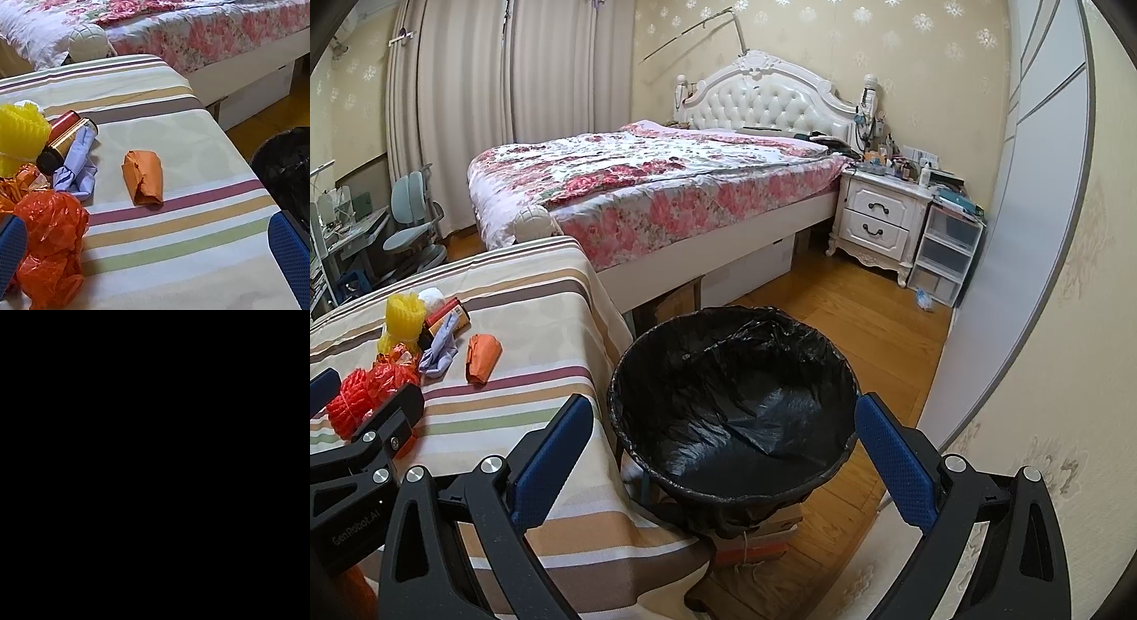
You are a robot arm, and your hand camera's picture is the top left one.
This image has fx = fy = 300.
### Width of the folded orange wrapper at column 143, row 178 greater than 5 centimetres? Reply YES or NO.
NO

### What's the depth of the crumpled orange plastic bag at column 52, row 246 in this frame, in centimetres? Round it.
It's roughly 15 centimetres from the lens.

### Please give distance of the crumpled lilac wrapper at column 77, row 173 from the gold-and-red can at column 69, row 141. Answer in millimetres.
42 millimetres or so.

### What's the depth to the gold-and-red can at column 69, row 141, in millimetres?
Its depth is about 270 millimetres.

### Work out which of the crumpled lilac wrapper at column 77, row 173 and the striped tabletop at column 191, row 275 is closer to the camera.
The striped tabletop, it seems.

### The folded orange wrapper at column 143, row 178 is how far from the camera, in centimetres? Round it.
Maybe 24 centimetres.

